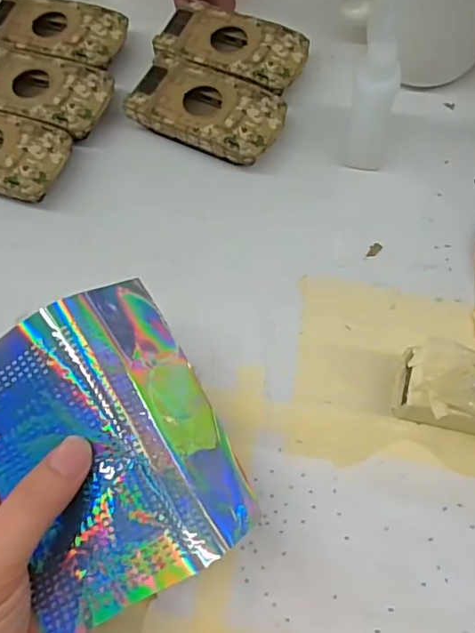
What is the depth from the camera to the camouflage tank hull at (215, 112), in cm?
34.7
